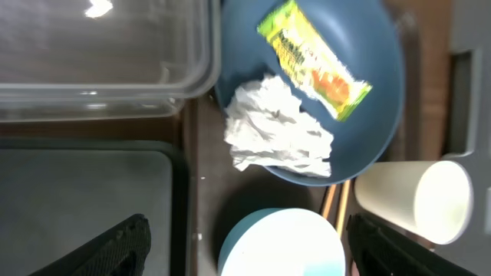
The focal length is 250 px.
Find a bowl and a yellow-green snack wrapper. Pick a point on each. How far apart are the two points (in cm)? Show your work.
Bowl: pixel (351, 23), depth ≈ 25.9 cm
Yellow-green snack wrapper: pixel (317, 73), depth ≈ 25.5 cm
Gap across the image ≈ 6.5 cm
Depth gap = 25.9 - 25.5 = 0.4 cm
Distance = √(gap across the image² + depth gap²) = √(6.5² + 0.4²) = 6.5 cm
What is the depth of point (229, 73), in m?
0.229
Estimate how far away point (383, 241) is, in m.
0.072
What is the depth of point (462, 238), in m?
0.322
